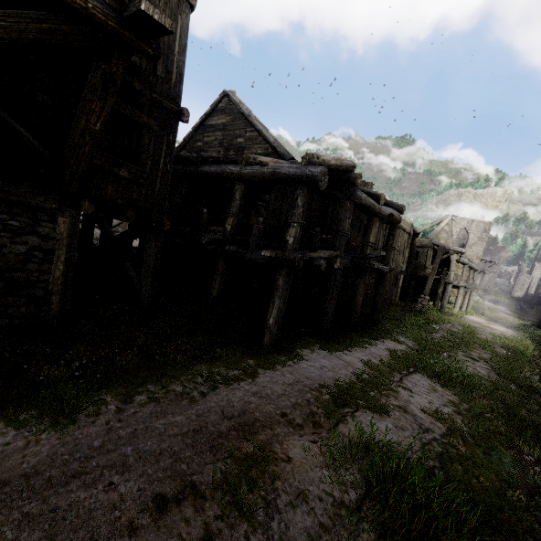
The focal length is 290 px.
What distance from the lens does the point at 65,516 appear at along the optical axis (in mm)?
2700

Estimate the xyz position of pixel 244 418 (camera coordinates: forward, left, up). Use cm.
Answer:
(458, 42, -234)

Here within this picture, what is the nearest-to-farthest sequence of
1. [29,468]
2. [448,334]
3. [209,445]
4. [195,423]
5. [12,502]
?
[12,502]
[29,468]
[209,445]
[195,423]
[448,334]

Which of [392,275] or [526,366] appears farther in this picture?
[392,275]

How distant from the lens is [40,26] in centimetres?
394

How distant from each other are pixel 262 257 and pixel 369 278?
11054mm

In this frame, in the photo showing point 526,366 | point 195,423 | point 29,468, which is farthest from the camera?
point 526,366

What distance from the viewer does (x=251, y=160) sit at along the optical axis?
9190 mm

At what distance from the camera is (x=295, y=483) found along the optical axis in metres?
3.61

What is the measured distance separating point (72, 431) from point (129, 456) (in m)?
0.85

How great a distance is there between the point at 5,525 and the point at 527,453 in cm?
827

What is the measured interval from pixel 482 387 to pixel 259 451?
24.2 ft

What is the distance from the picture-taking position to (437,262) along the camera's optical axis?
20090 millimetres

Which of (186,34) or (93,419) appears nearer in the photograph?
(93,419)

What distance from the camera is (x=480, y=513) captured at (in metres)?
3.73

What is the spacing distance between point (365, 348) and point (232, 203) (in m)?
6.07

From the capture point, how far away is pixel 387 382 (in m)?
6.99

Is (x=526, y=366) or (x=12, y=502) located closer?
(x=12, y=502)

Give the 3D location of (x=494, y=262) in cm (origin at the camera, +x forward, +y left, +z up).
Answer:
(4112, -3129, 108)

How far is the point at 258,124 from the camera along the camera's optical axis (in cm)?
1188

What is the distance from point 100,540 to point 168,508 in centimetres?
63

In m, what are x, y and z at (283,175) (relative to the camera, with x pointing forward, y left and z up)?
(7.94, -0.35, 2.54)

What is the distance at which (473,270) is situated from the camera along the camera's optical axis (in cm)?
3356
